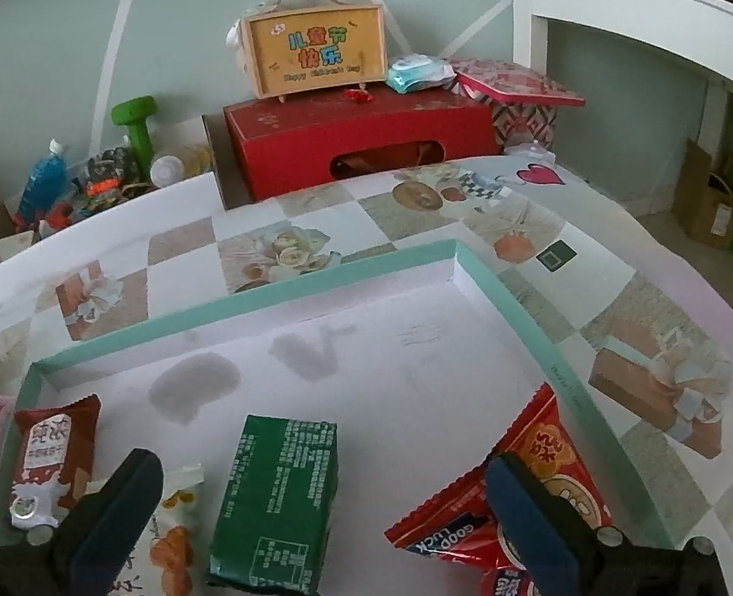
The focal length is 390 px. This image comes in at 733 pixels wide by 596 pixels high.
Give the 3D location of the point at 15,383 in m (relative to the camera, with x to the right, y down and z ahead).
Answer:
(-0.264, 0.058, 0.202)

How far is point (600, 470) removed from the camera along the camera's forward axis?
0.445 ft

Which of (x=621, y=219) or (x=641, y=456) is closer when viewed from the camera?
(x=641, y=456)

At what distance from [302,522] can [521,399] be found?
0.12 m

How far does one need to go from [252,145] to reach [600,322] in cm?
36.6

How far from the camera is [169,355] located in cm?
21.4

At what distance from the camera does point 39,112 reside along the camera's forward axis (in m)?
0.41

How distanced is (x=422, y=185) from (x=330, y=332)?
191 millimetres

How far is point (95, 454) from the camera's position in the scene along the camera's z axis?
0.16 meters

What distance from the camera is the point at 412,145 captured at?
0.46m

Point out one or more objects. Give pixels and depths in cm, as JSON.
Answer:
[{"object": "tray", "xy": [251, 297], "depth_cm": 21.5}, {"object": "white packet", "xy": [169, 544], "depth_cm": 11.4}, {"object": "green packet", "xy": [277, 500], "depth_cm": 12.6}, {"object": "yellow gift case", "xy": [315, 49], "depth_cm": 47.9}, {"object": "brown biscuit packet", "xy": [54, 462], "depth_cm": 13.4}]

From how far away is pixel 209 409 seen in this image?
18.7 centimetres

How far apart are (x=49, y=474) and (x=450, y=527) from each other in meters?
0.18

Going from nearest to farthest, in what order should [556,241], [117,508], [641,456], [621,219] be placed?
1. [117,508]
2. [641,456]
3. [556,241]
4. [621,219]

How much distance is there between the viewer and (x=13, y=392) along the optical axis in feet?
0.64

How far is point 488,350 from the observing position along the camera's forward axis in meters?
0.21

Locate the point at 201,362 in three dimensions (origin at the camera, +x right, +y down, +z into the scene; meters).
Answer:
(-0.096, 0.037, 0.212)

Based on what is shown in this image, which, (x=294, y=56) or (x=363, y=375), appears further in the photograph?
(x=294, y=56)
